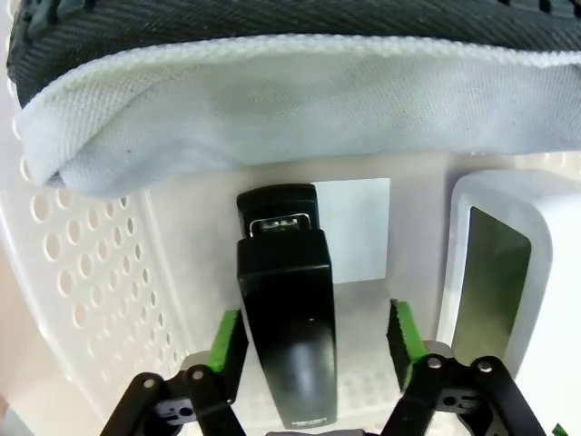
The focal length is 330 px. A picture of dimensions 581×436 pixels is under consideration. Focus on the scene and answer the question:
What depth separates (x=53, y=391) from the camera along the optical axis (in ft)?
0.584

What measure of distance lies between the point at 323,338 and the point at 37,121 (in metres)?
0.111

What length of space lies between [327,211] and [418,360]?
0.238 ft

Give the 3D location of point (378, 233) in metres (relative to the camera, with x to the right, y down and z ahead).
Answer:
(0.040, 0.005, 0.148)

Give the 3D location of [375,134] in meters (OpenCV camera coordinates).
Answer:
(0.025, -0.026, 0.092)

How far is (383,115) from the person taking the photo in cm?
8.2

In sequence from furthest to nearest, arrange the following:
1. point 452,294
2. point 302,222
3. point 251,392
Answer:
point 251,392, point 452,294, point 302,222

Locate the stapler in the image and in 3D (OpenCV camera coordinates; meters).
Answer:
(285, 309), at (-0.002, 0.028, 0.106)

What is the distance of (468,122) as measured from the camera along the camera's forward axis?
84 millimetres

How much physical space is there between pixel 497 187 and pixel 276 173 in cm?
9.0

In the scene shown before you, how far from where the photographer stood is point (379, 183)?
139 millimetres

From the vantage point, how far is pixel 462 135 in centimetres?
9.2

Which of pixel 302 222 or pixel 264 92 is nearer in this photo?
pixel 264 92

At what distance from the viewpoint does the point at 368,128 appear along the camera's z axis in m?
0.088

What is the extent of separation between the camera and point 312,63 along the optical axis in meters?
0.061

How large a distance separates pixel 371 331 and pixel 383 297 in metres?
0.022

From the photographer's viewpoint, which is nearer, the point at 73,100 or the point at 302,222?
the point at 73,100

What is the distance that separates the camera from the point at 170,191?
0.136 metres
